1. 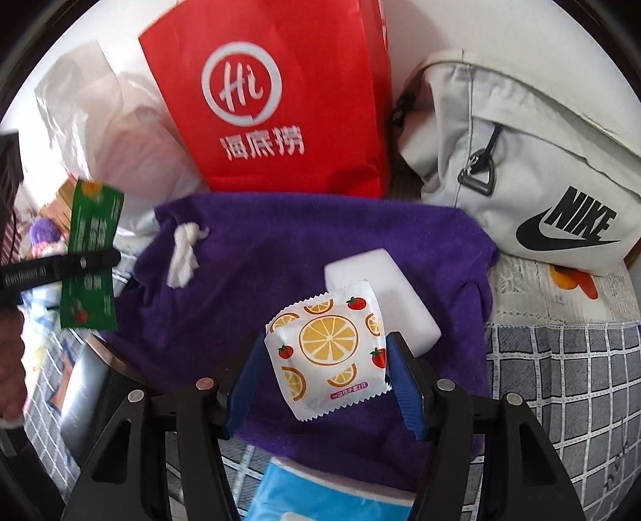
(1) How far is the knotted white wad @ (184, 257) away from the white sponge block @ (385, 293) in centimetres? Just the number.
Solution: 21.4
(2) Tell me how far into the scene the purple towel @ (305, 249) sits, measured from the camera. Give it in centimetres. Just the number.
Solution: 23.2
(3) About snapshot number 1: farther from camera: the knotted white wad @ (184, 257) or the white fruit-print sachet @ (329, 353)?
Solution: knotted white wad
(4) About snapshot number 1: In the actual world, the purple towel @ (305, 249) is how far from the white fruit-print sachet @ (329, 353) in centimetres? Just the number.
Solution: 13.6
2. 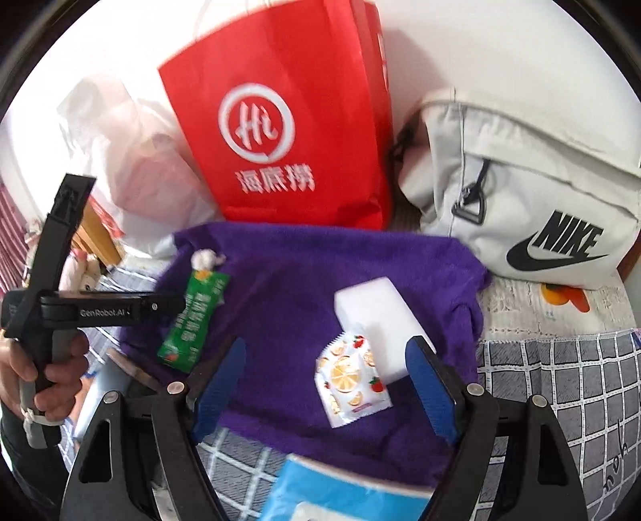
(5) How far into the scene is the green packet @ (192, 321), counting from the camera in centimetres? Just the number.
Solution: 23.9
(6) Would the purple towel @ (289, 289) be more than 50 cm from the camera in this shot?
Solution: Nope
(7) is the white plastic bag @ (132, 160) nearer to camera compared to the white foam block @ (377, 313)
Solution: Nope
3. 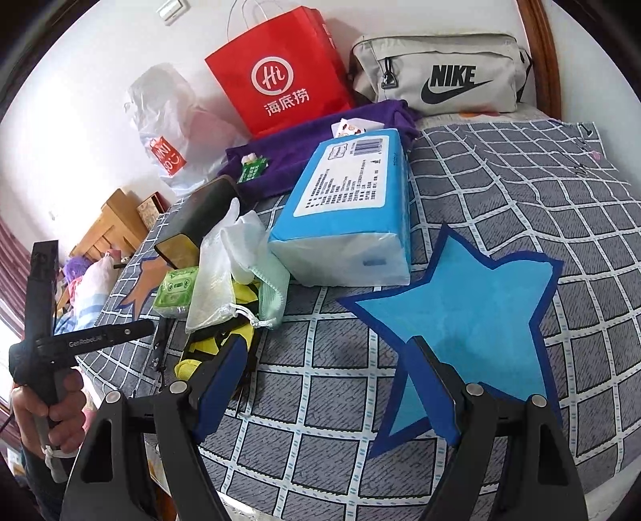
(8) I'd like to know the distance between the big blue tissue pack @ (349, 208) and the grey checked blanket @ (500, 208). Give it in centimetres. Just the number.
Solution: 13.4
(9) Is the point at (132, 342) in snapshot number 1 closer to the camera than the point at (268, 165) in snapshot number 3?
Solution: Yep
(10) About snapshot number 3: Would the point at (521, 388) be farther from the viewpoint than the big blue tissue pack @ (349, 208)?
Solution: Nope
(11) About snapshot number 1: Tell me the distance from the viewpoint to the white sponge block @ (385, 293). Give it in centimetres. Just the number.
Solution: 15.8
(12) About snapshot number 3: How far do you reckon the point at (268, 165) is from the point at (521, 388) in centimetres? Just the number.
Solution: 45.9
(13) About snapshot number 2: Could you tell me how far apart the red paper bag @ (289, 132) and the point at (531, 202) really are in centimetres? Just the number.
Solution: 23.0
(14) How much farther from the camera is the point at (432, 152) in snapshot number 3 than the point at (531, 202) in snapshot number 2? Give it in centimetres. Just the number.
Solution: 10.9
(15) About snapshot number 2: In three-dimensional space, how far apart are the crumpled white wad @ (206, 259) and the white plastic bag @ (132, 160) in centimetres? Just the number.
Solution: 17.6
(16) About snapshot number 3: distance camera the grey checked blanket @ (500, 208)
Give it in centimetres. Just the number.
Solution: 16.5
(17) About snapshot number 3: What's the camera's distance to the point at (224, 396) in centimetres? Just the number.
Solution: 8.0
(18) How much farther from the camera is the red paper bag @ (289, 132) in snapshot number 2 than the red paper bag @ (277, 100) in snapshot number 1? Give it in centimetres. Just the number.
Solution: 3.3
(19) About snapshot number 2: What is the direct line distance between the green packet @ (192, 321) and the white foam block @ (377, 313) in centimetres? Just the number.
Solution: 19.4
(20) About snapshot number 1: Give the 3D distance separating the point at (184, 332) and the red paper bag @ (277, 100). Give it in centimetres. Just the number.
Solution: 22.0
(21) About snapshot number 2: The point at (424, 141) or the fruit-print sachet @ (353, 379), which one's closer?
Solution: fruit-print sachet @ (353, 379)
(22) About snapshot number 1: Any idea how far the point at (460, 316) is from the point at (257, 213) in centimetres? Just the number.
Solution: 21.9
